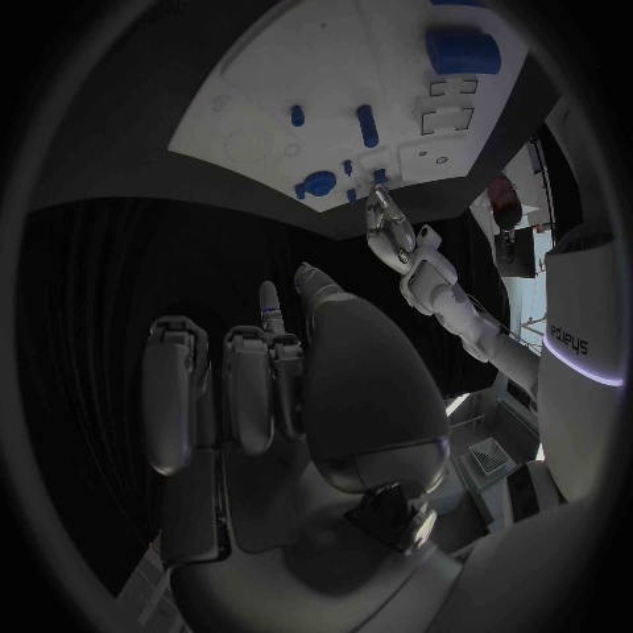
what is distance of the surface at [207, 178] to the camera
A: 48.0 centimetres
B: 22.0 centimetres
Answer: B
what is distance of the surface at [464, 271] to the camera
A: 102.7 centimetres
B: 202.7 centimetres
C: 52.0 centimetres
D: 26.4 centimetres
Answer: A
what is distance of the surface at [402, 161] to the camera
A: 23.8 centimetres
B: 47.6 centimetres
C: 11.9 centimetres
Answer: A
what is distance of the surface at [352, 222] to the camera
A: 62.0 centimetres
B: 294.4 centimetres
C: 135.1 centimetres
D: 641.5 centimetres
Answer: A
what is distance of the surface at [293, 119] to the camera
A: 13.1 centimetres
B: 22.1 centimetres
C: 37.4 centimetres
Answer: A
what is distance of the surface at [245, 174] to the camera
A: 14.7 centimetres
B: 23.8 centimetres
Answer: B
Depth reading at the surface at [434, 363]?
A: 57.9 centimetres
B: 108.4 centimetres
C: 31.0 centimetres
D: 202.9 centimetres
Answer: B
Calculate the distance from the surface at [434, 363] to the surface at [402, 161].
A: 58.7 centimetres
B: 121.6 centimetres
Answer: B
